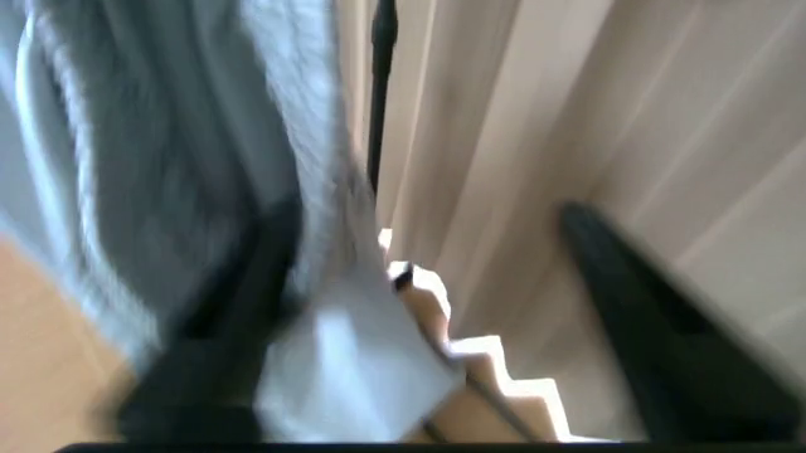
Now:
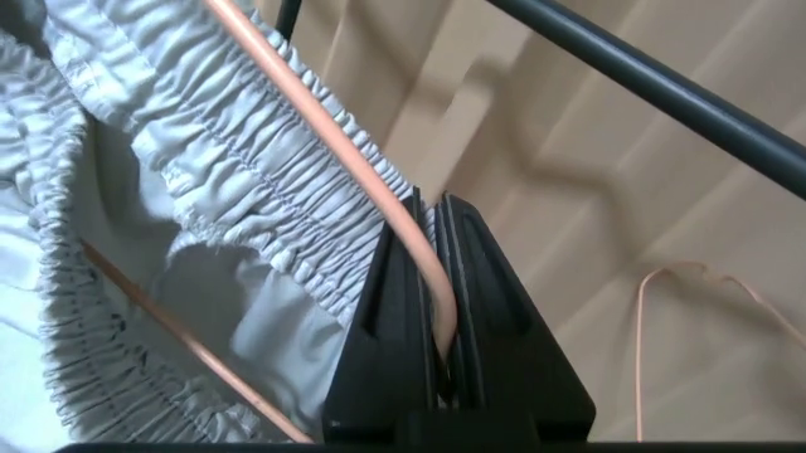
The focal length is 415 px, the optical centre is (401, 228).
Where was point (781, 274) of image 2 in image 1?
out of view
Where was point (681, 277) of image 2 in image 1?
out of view
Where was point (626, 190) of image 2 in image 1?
out of view
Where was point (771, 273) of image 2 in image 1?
out of view
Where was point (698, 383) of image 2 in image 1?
out of view
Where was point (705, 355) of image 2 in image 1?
out of view
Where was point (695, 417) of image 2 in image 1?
out of view
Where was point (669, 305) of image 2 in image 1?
out of view
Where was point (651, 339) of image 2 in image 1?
out of view
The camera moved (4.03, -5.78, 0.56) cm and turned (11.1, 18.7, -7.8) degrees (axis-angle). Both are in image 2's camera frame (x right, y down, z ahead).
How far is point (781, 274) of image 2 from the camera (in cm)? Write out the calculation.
In image 1: out of view, so can't triangulate
Depth ≈ 42.7 cm
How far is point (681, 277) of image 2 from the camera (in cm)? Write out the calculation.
In image 1: out of view, so can't triangulate
Depth ≈ 46.5 cm
